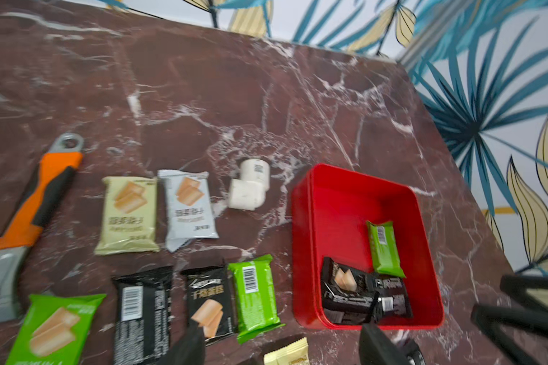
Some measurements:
The left/right displacement of the wrench seen at x=40, y=193 relative to the tool tip is 0.22 m left.
Along the tool axis, the wrench seen at x=40, y=193 sits beyond the tool tip by 0.14 m.
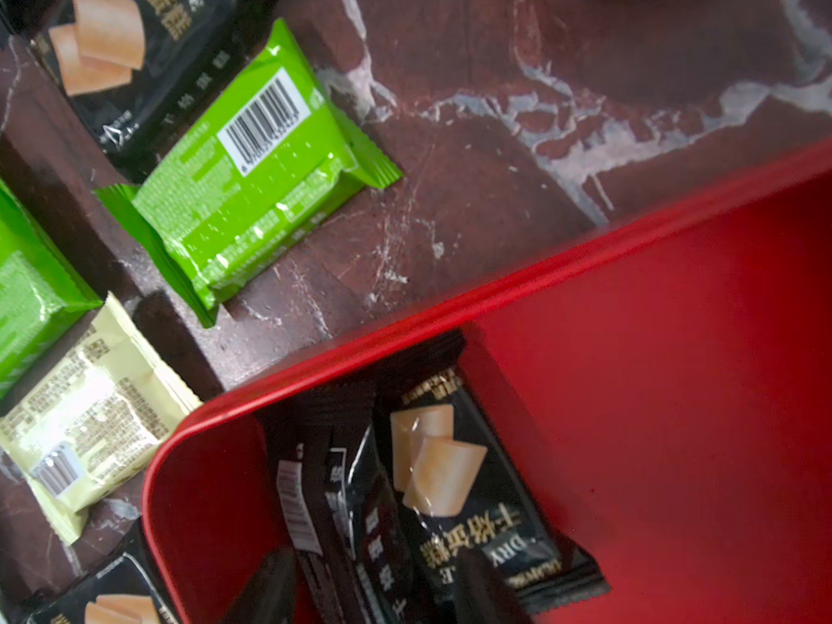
The left/right displacement of the storage box seen at x=706, y=359 relative to the tool tip is 0.10 m right.
Along the tool axis, the storage box seen at x=706, y=359 sits beyond the tool tip by 0.04 m.
